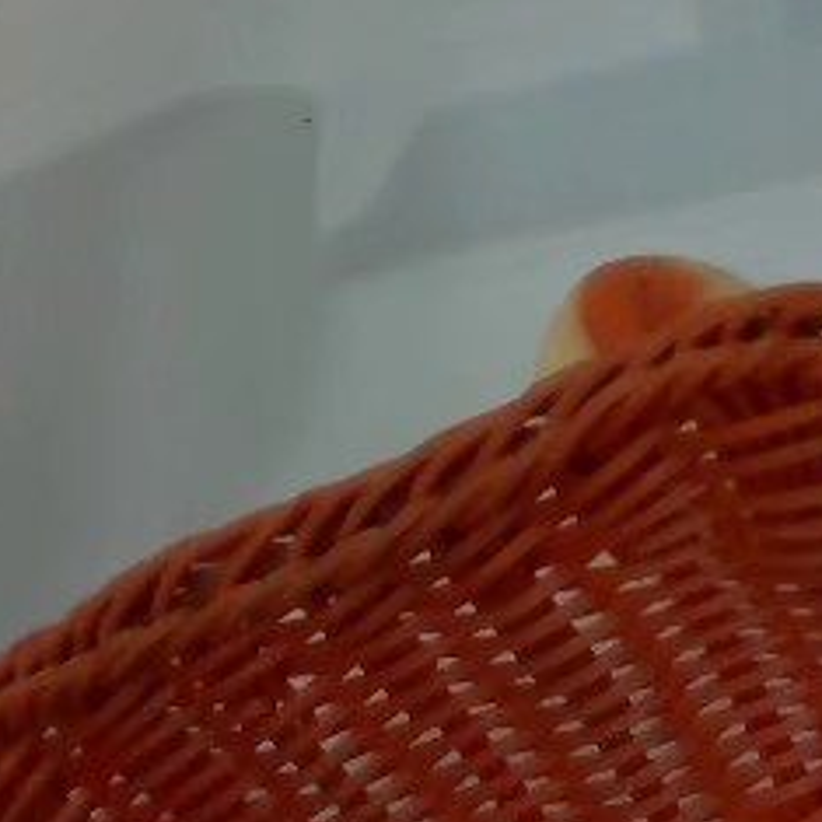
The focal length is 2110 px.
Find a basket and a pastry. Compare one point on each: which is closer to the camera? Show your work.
Basket: pixel (582, 820), depth ≈ 35.5 cm
Pastry: pixel (631, 302), depth ≈ 42.5 cm
Compare the depths: 35.5 < 42.5
Answer: basket
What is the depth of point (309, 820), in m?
0.342
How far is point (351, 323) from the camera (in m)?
0.492
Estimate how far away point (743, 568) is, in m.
0.330
